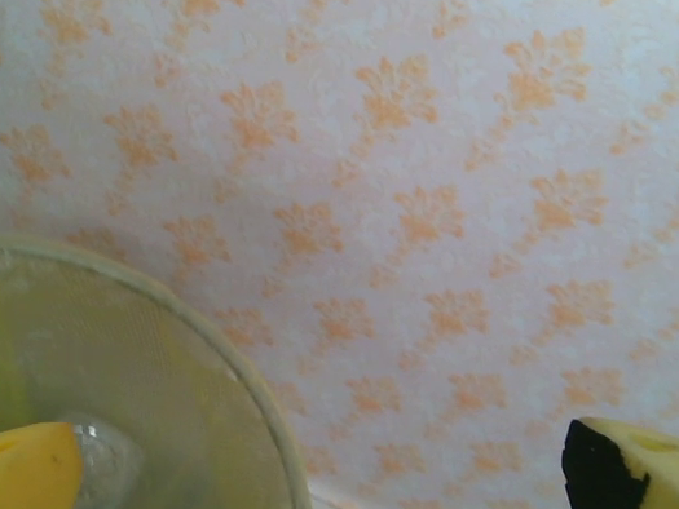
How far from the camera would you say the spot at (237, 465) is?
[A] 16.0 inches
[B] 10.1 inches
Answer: [B] 10.1 inches
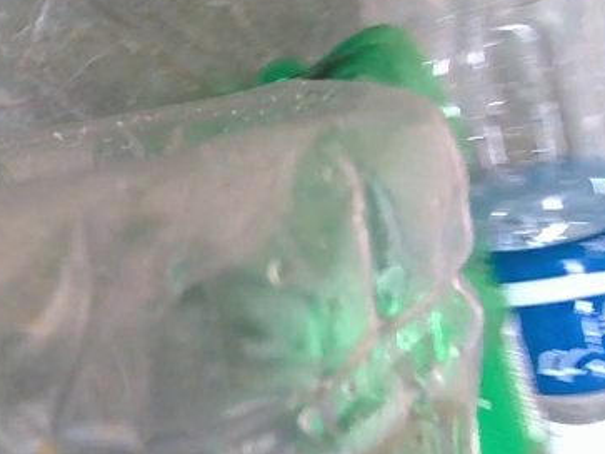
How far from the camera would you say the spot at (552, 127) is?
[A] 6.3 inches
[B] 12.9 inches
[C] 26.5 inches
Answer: [A] 6.3 inches
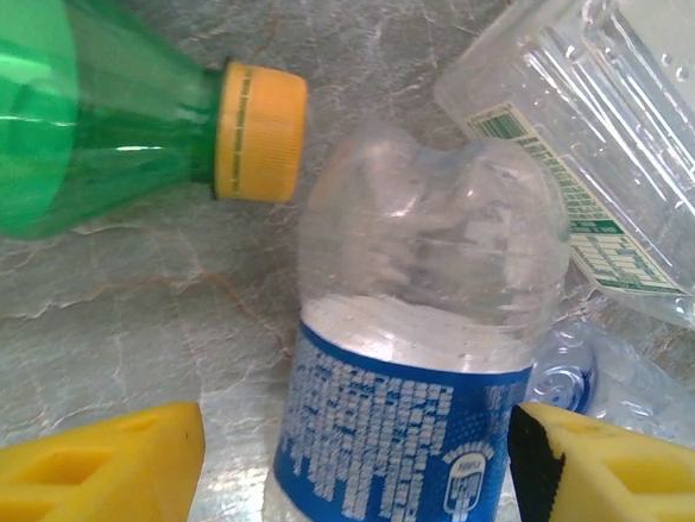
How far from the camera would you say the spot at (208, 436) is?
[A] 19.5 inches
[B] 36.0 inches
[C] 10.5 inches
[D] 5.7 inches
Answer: [D] 5.7 inches
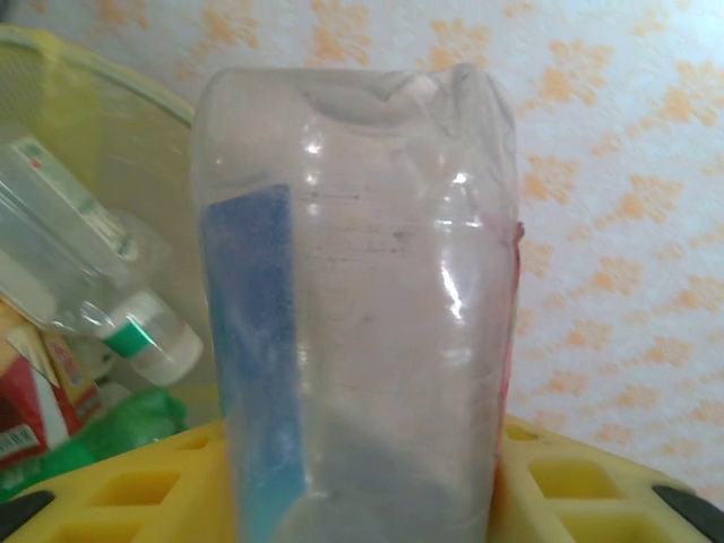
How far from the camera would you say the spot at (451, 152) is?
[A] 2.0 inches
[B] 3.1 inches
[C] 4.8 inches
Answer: [B] 3.1 inches
